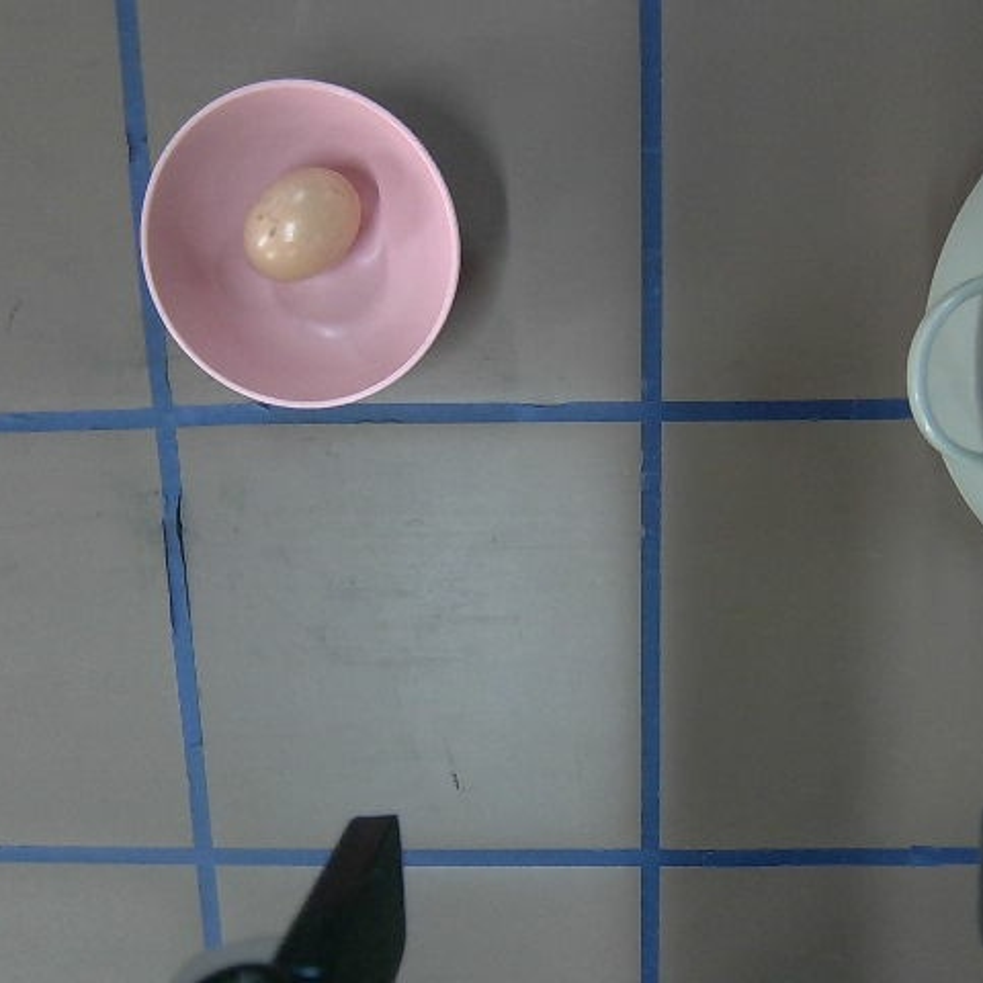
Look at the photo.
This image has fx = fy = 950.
What's the along-axis gap between the gripper tips and the egg (centimetres)? Answer in a sentence.
Answer: I'd say 28.3 cm.
how do i move the hand so it points straight at the egg, left/right and up/down
Answer in centimetres. Answer in a sentence.
Answer: 15.1 cm left and 15.0 cm up should do it.
